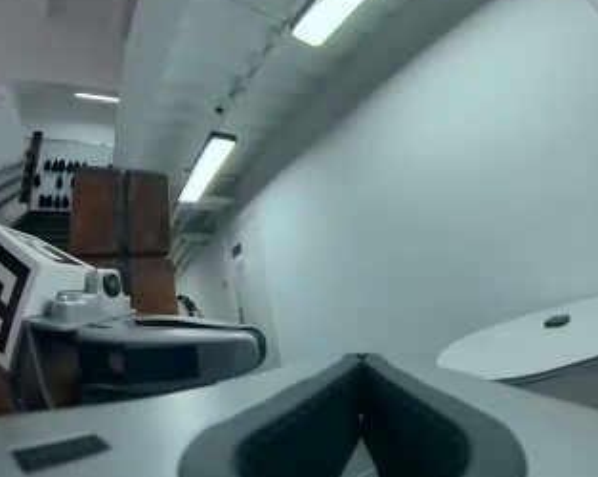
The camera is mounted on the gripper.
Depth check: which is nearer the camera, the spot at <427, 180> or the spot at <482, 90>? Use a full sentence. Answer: Looking at the spot at <427, 180> and the spot at <482, 90>, what sits nearer the lens is the spot at <482, 90>.
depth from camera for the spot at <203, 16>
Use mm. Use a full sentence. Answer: The distance between the lens and the spot at <203, 16> is 1478 millimetres.
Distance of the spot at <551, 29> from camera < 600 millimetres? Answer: No
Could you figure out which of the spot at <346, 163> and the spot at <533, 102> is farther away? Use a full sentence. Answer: As for the spot at <346, 163> and the spot at <533, 102>, the farther away is the spot at <346, 163>.
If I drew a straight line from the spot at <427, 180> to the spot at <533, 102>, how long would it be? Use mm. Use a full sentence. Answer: The estimated distance from the spot at <533, 102> to the spot at <427, 180> is 673 millimetres.
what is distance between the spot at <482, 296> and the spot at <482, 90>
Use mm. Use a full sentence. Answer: The 3D distance between the spot at <482, 296> and the spot at <482, 90> comes to 1031 millimetres.
